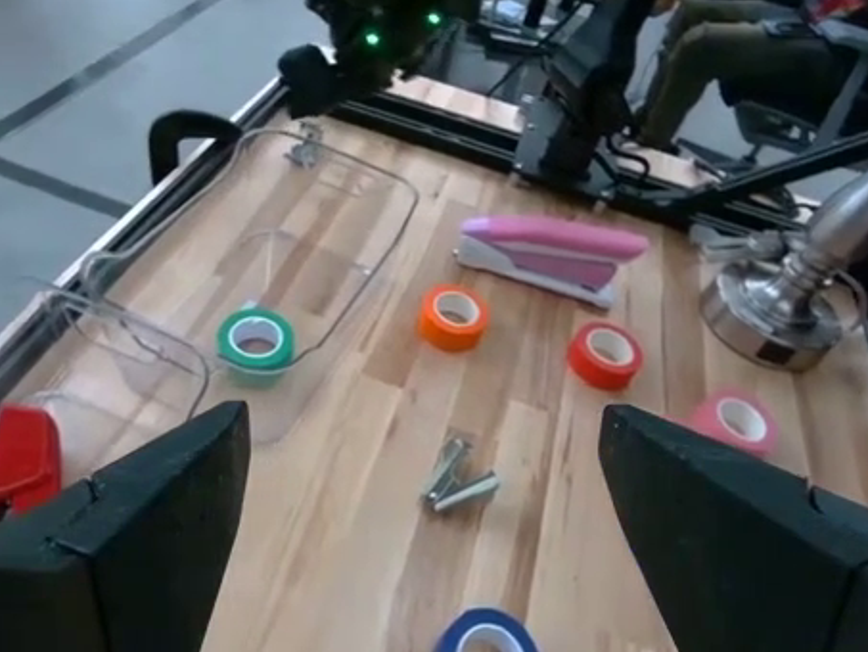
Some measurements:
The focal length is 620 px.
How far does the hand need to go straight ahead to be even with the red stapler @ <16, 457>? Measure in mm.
Roughly 230 millimeters ahead of the tips.
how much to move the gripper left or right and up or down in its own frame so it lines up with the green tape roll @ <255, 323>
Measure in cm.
The in-plane displacement from the gripper axis to the green tape roll @ <255, 323> amounts to 10.6 centimeters to the left and 10.8 centimeters down.
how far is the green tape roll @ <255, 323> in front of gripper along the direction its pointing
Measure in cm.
37.9 centimeters.
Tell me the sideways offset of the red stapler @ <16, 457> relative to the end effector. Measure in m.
Roughly 0.228 meters to the left for the red stapler @ <16, 457>.
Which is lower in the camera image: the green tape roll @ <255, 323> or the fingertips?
The fingertips are lower in the camera image.
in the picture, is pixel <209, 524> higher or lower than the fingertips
Pixel <209, 524> is lower in the picture.
